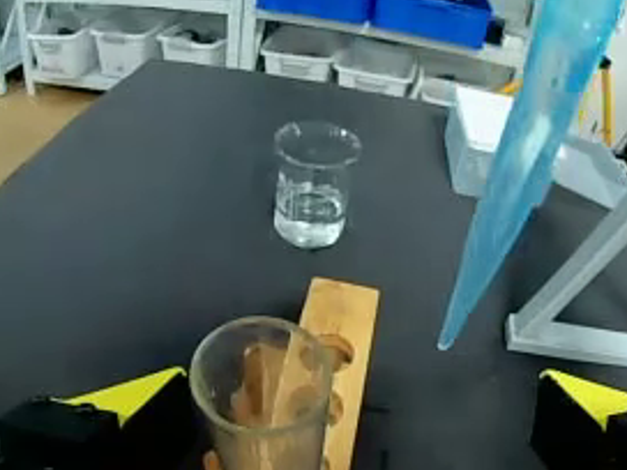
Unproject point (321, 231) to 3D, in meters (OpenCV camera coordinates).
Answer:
(0.006, -0.003, 0.384)

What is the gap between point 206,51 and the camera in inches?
72.26

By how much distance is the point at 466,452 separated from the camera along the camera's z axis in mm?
263

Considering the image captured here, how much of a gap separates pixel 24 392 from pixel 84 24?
2393mm

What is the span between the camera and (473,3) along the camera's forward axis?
1689mm

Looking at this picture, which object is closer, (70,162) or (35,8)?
(70,162)

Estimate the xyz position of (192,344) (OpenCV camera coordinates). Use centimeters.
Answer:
(-8.1, 7.3, 31.2)

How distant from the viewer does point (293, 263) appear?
0.378 m

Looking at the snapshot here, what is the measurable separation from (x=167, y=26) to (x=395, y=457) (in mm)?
2182

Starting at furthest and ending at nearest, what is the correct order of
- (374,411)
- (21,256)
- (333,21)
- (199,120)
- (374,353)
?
(333,21), (199,120), (21,256), (374,353), (374,411)

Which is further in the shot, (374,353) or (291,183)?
(291,183)

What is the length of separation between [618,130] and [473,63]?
94.0 centimetres

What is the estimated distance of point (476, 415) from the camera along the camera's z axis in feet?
0.931

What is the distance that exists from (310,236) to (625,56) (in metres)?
2.317

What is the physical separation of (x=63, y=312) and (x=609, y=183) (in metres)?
0.541

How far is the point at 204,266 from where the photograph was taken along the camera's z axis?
0.367 m

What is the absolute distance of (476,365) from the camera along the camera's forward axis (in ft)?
1.032

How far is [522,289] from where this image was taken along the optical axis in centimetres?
37.5

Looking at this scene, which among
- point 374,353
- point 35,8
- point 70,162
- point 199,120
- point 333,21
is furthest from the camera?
point 35,8

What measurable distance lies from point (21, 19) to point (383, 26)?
1.733 meters

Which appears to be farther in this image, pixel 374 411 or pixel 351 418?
pixel 374 411

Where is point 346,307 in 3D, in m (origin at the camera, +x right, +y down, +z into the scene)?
(0.016, 0.036, 0.237)

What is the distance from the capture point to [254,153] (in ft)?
1.626
